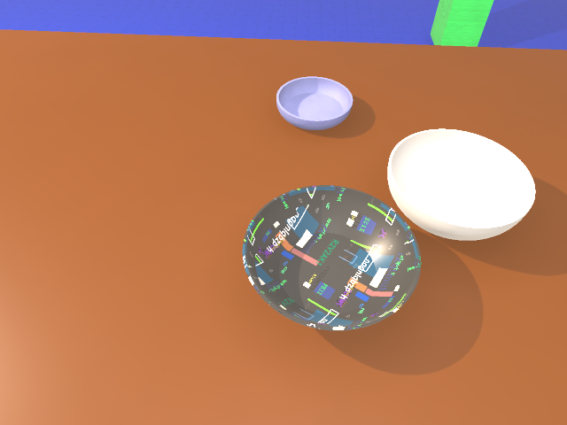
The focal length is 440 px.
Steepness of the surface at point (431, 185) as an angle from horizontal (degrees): 0°
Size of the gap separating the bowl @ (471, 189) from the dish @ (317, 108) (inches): 3 in
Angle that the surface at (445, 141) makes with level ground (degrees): 76°
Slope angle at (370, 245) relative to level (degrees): 40°
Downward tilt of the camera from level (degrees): 49°
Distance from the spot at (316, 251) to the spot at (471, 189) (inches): 5 in
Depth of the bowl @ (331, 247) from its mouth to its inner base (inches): 1 in
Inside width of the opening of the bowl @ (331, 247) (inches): 4 in
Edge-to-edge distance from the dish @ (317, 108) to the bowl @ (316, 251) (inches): 4 in
